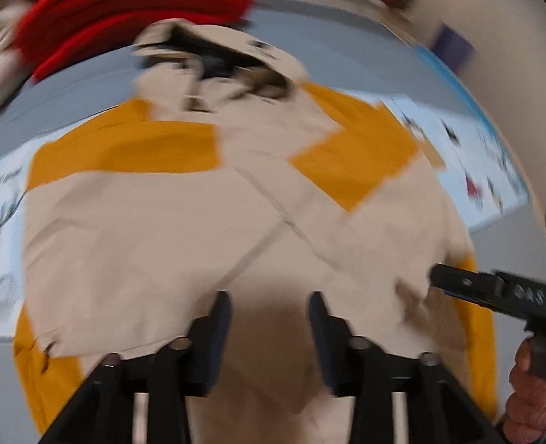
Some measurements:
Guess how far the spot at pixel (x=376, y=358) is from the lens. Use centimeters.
6.4
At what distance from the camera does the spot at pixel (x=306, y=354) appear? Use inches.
7.1
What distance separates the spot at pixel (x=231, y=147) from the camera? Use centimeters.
25.0
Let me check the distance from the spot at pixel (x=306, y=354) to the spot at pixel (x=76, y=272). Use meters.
0.215
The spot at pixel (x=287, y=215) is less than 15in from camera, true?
yes
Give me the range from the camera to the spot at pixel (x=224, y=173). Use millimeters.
236
